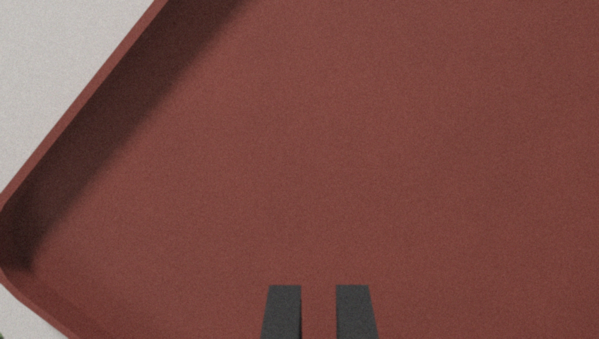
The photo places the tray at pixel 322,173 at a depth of 22.0 cm.
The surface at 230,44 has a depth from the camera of 20.7 cm.
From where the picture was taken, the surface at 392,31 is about 20.3 cm away.
